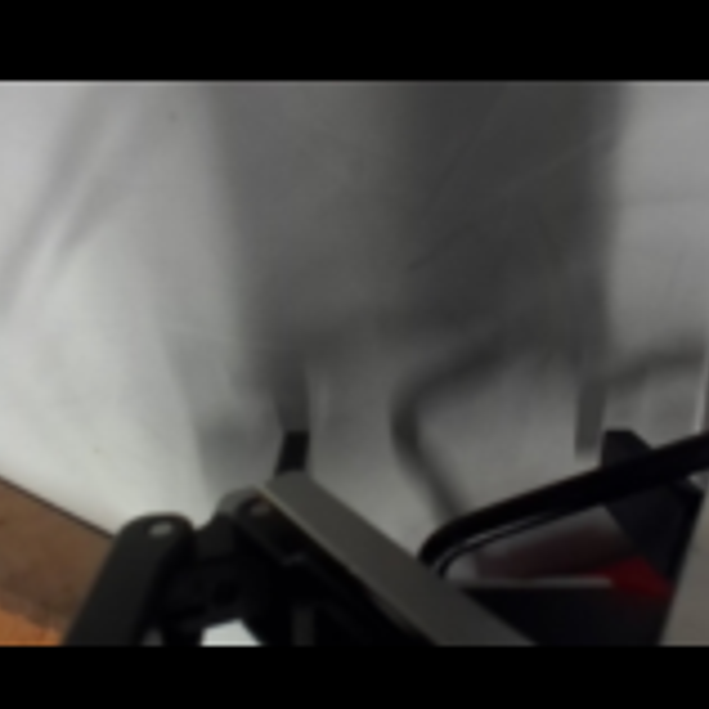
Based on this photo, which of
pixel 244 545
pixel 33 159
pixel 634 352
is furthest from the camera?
pixel 634 352

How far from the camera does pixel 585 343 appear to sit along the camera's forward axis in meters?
0.159

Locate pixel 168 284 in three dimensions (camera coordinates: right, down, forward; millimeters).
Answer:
(-52, -19, 150)

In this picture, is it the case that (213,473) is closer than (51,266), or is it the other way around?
(51,266)

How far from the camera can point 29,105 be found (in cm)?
13.3

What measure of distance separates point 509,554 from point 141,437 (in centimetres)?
13.0

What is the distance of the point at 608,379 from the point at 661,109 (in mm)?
73

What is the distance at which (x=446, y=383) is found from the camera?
16.3cm

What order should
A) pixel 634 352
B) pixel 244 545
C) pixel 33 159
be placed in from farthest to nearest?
pixel 634 352 > pixel 33 159 > pixel 244 545

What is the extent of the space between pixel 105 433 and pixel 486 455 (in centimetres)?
12.0

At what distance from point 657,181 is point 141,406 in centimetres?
15.7

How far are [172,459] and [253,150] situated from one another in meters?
0.097

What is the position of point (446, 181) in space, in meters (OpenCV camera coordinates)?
(0.024, -0.045, 0.142)

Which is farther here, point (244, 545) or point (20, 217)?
point (20, 217)

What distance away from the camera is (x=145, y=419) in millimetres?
166

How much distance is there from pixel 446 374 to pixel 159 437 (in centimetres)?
9.1

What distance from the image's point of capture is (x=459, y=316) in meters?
0.155

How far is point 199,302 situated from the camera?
0.152 metres

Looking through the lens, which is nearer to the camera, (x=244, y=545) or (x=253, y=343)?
(x=244, y=545)

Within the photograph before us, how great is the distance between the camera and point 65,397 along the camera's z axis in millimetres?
162

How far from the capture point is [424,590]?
8.0 cm

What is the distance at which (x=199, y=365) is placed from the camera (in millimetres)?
159

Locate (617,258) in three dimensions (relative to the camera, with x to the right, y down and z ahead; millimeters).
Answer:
(72, -26, 150)
